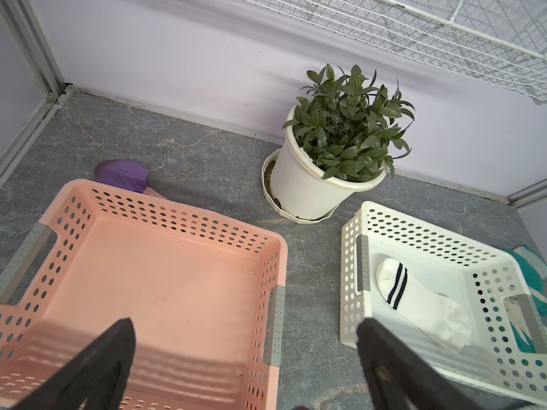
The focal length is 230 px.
**Question:** How far does the hand need to go straight ahead to be even with the plant pot at (307, 195)? Tell me briefly.
**Answer:** About 26.9 centimetres.

**Question:** How far does the hand need to go straight ahead to be even with the pink basket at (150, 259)? Tell me briefly.
**Answer:** About 21.0 centimetres.

**Question:** How far does the hand need to go straight ahead to be even with the potted plant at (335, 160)? Tell me briefly.
**Answer:** About 23.9 centimetres.

**Question:** For alignment with the potted plant, what lateral step should the arm take? Tell me briefly.
**Answer:** For the potted plant: 12.7 centimetres to the right.

**Question:** Where does the pink basket sit, left or right, with respect to the gripper? Tell me briefly.
**Answer:** Looks like left.

